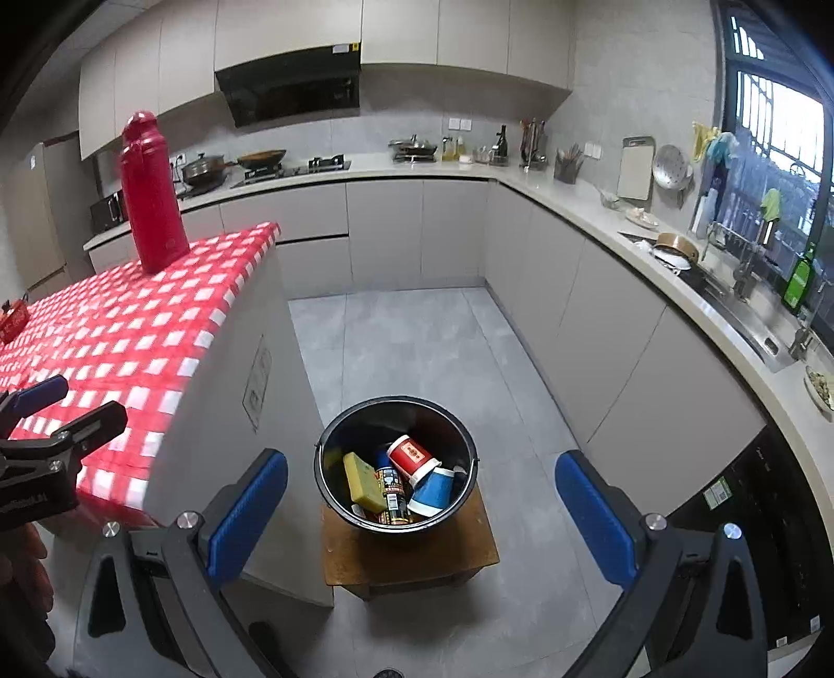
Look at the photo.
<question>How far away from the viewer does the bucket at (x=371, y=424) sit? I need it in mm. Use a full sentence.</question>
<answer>The camera is separated from the bucket at (x=371, y=424) by 554 mm.</answer>
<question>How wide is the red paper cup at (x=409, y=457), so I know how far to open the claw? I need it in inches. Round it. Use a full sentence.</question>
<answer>The true width of the red paper cup at (x=409, y=457) is 3 in.</answer>
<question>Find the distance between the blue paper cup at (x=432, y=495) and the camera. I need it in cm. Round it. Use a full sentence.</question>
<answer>The blue paper cup at (x=432, y=495) is at a depth of 49 cm.</answer>
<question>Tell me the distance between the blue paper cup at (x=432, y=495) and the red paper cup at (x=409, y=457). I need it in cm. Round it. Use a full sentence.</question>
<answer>Taking depth into account, the blue paper cup at (x=432, y=495) and the red paper cup at (x=409, y=457) are 8 cm apart.</answer>
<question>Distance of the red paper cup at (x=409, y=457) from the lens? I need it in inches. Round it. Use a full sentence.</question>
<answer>The red paper cup at (x=409, y=457) lies at roughly 21 in from the camera.</answer>
